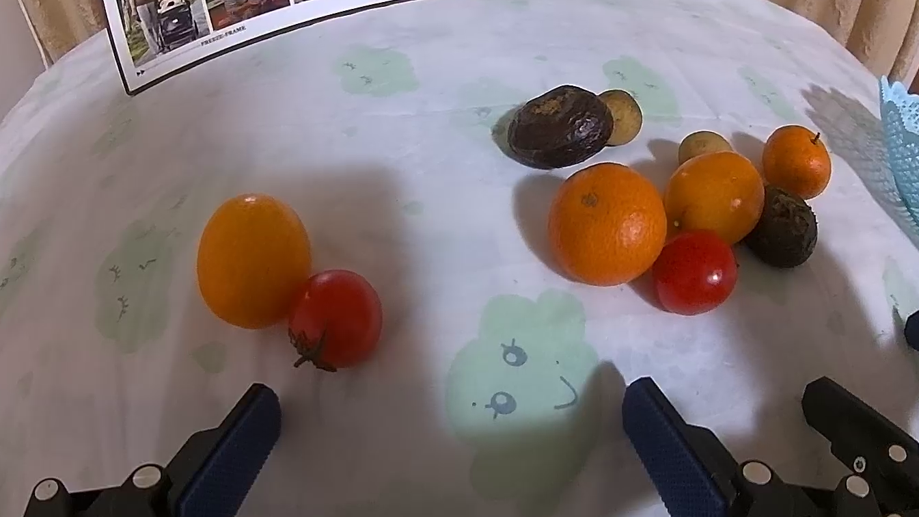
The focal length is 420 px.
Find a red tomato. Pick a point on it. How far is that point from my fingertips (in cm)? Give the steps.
Where the fingertips would meet: at (449, 375), depth ≈ 13.1 cm
Red tomato: at (335, 319), depth ≈ 10.6 cm
Ahead = object depth - fingertip depth = 10.6 - 13.1 = -2.5 cm
Right of the fingertips ≈ -2.9 cm
Down from the fingertips ≈ -2.1 cm
Distance = √(ahead² + right² + down²) = √((-2.5)² + (-2.9)² + (-2.1)²) = 4.4 cm
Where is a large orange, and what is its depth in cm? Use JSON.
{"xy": [609, 223], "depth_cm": 11.3}
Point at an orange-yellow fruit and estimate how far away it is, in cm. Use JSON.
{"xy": [715, 192], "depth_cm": 12.2}
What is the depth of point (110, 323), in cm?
12.6
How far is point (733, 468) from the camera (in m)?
0.063
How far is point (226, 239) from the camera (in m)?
0.107
